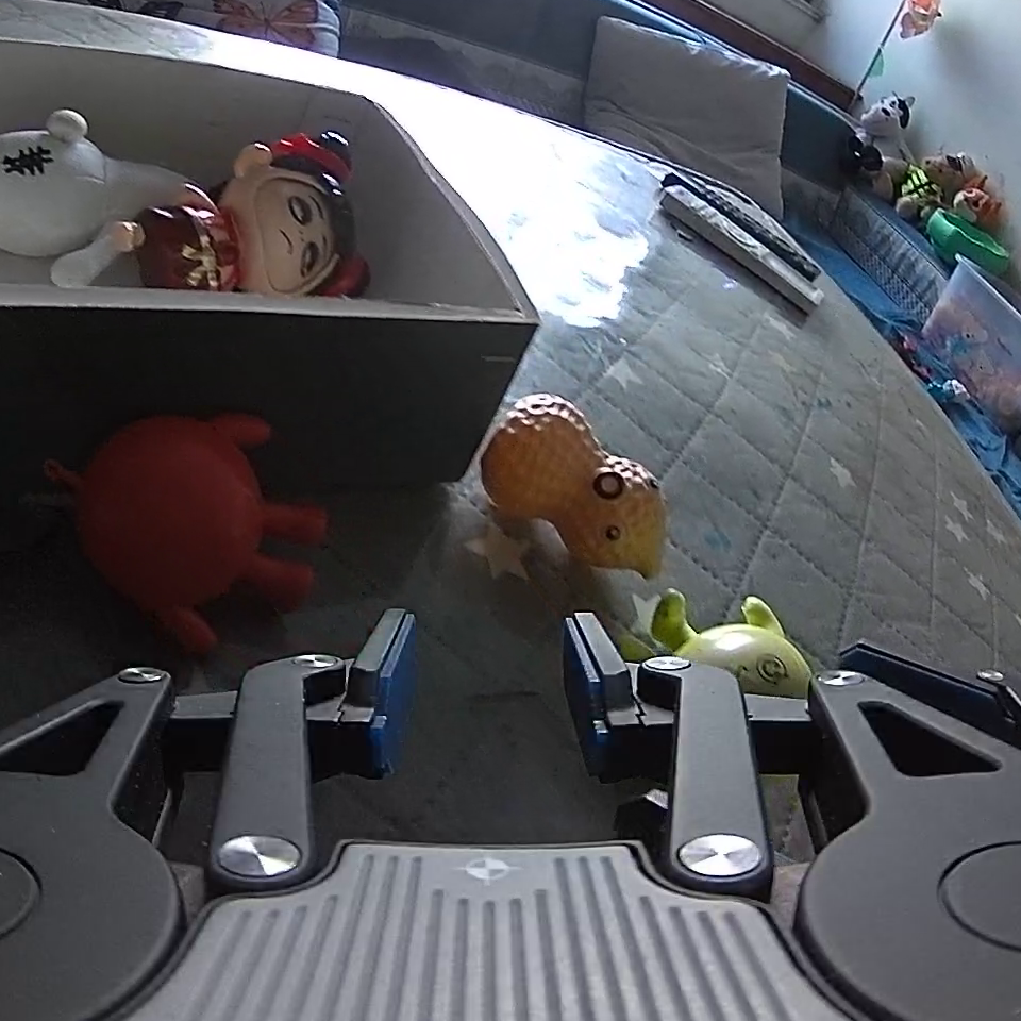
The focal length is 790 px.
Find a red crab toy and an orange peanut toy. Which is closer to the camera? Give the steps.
Red crab toy: at (177, 509), depth ≈ 17.2 cm
Orange peanut toy: at (575, 488), depth ≈ 24.4 cm
Comparison: 17.2 < 24.4
Closer to the camera: red crab toy
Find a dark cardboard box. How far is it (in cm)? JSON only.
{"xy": [60, 382], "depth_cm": 17.1}
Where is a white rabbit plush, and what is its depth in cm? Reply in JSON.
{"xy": [28, 196], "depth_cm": 22.9}
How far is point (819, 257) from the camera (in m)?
1.871
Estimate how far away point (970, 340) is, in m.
1.593
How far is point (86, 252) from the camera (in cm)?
24.0
